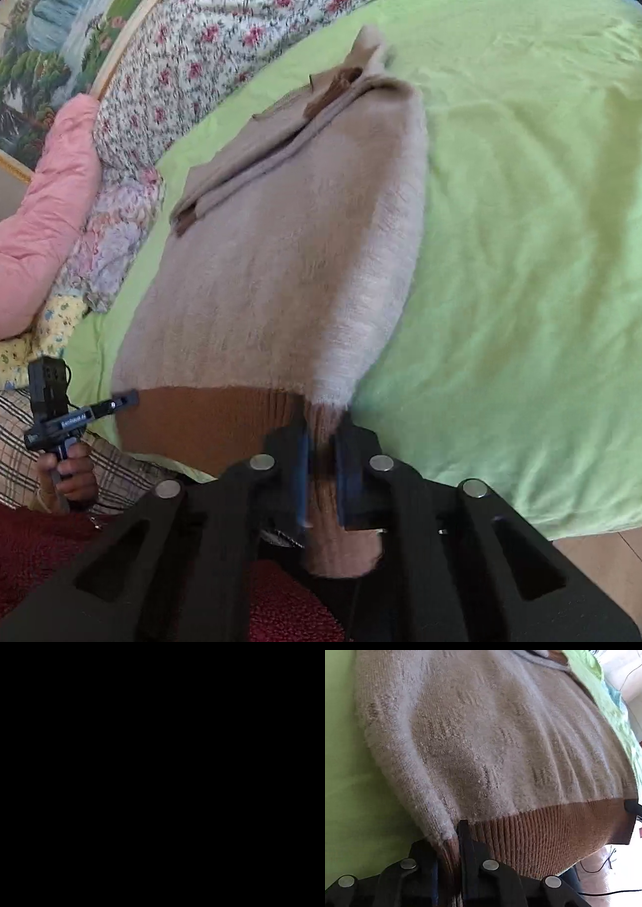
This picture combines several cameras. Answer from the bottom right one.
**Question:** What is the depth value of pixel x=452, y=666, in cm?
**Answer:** 18.7 centimetres.

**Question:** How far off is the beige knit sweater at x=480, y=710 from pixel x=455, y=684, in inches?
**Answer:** 1.4 inches.

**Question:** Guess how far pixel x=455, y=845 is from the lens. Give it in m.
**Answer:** 0.097 metres.

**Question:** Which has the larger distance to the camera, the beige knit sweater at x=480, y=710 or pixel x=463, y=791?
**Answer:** The beige knit sweater at x=480, y=710.

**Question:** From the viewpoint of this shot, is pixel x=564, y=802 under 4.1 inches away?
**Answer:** No.

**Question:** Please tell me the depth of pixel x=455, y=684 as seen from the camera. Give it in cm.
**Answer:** 17.5 centimetres.

